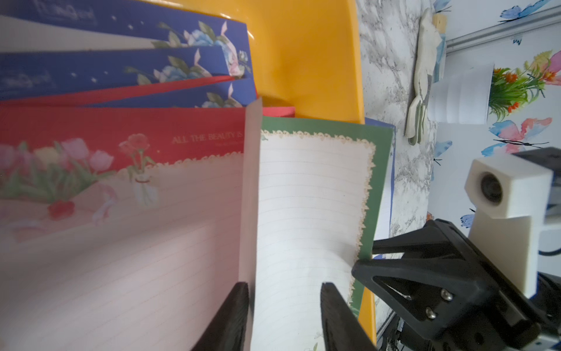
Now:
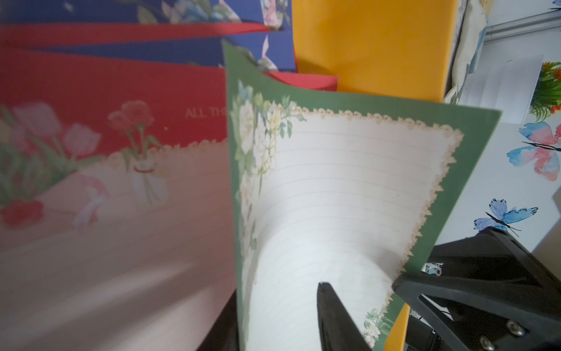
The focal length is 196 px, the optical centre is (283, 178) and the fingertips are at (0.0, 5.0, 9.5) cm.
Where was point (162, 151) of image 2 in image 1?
[156, 167]
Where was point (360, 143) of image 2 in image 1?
[311, 155]
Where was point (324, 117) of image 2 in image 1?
[282, 137]
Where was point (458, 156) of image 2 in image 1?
[375, 162]
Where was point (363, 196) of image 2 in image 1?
[319, 198]
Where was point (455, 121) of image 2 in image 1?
[369, 136]
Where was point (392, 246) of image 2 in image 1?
[347, 239]
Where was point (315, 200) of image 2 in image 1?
[281, 204]
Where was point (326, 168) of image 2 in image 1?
[287, 177]
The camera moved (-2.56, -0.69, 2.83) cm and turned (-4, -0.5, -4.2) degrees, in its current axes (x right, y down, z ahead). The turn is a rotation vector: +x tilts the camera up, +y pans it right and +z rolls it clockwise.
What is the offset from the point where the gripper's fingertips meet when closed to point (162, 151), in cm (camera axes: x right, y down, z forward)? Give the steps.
Same point in image 1: (156, 167)
Lens distortion: small
Without the rotation = (156, 167) rotated by (4, 0.5, 4.2) degrees = (159, 144)
Parallax in y = 144 - 151 = -7 px, too small to triangulate
Depth by eye ≈ 7.7 cm
Right of the camera = (x - centre x) · depth / focal length = (162 - 283) · 7.7 / 196 = -4.8 cm
Down from the camera = (y - centre y) · depth / focal length = (151 - 178) · 7.7 / 196 = -1.1 cm
Offset = (right, down, depth) - fingertips = (-4.8, -1.1, 7.7) - (0.0, 5.0, 9.5) = (-4.8, -6.1, -1.8) cm
Between the fingers? no
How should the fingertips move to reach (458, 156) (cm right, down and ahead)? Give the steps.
Same point in image 1: (375, 162)
Lens distortion: small
Without the rotation = (375, 162) rotated by (4, 0.5, 4.2) degrees = (379, 155)
Parallax in x = 379 - 458 = -79 px
Pixels from centre = 379 - 283 = 96 px
Depth = (focal length · move right - pixels from centre · move ahead) / parallax = (196 · (-2.56) - 96 · 2.83) / (-79) = (-501.76 - 271.68) / (-79) = -773.44 / (-79) = 9.8 cm
Right of the camera = (x - centre x) · depth / focal length = (458 - 283) · 9.8 / 196 = 8.8 cm
Down from the camera = (y - centre y) · depth / focal length = (156 - 178) · 9.8 / 196 = -1.1 cm
Offset = (right, down, depth) - fingertips = (8.8, -1.1, 9.8) - (0.0, 5.0, 9.5) = (8.8, -6.1, 0.3) cm
Between the fingers? no
